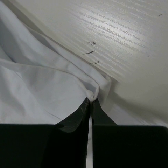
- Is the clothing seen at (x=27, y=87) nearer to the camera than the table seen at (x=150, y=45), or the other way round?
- the table
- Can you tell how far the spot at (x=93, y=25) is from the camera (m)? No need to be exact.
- ~0.15 meters
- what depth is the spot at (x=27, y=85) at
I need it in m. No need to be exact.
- ~0.21 meters
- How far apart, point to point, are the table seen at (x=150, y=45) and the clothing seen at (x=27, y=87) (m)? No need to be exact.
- ~0.18 meters
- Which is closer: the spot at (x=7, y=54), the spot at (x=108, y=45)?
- the spot at (x=108, y=45)
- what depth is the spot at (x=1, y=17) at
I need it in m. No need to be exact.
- ~0.22 meters
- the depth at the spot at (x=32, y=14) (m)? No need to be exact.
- ~0.20 meters
